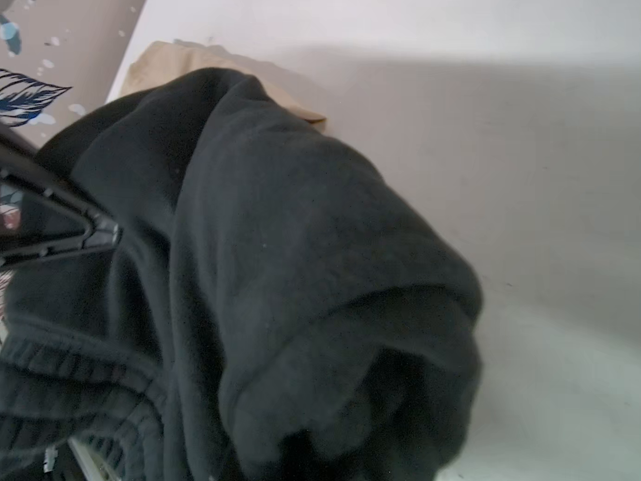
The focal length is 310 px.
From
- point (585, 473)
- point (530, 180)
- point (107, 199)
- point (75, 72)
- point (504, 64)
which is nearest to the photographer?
point (107, 199)

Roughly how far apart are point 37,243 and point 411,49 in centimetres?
29.1

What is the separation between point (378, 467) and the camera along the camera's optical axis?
0.083 m

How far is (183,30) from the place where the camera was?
441 millimetres

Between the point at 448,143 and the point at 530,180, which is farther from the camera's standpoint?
the point at 448,143

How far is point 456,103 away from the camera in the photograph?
24.7 centimetres

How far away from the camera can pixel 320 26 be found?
32.2 centimetres

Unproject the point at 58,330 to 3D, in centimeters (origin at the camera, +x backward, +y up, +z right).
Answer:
(-13.1, -3.9, -12.2)

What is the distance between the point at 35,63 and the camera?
1.532 feet

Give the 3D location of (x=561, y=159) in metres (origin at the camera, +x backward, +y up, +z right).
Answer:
(-0.213, 0.047, 0.146)

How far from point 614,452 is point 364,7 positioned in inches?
13.69

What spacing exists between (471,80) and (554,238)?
12.0 cm

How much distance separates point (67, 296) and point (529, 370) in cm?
24.9

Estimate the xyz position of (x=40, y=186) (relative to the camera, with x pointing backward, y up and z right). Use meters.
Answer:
(-0.112, 0.020, -0.113)

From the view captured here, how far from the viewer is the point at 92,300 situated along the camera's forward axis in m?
0.135

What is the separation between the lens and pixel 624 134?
0.203m

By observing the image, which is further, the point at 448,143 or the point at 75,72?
the point at 75,72

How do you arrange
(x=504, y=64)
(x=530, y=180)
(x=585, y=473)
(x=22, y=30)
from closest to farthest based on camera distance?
(x=585, y=473)
(x=530, y=180)
(x=504, y=64)
(x=22, y=30)

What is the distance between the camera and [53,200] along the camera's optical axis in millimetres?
117

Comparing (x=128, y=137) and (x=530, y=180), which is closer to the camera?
(x=128, y=137)

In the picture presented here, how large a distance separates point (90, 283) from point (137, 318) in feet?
0.088

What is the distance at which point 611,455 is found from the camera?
178 millimetres

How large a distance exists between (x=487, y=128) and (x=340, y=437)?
0.231 metres
